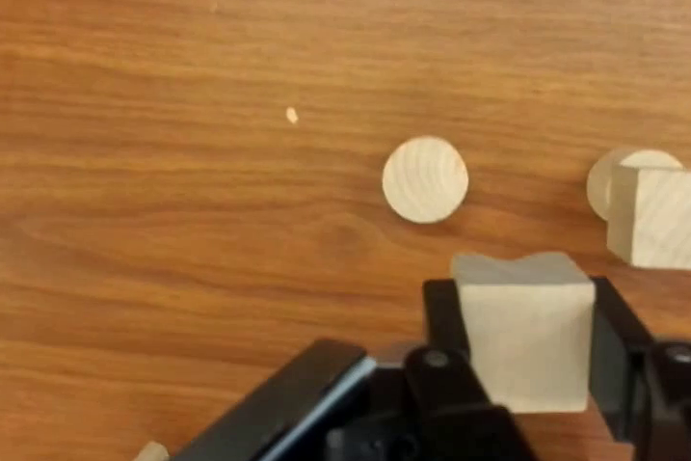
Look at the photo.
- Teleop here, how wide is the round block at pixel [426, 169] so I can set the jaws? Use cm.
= 3.0
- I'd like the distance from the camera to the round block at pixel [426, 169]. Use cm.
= 24.4
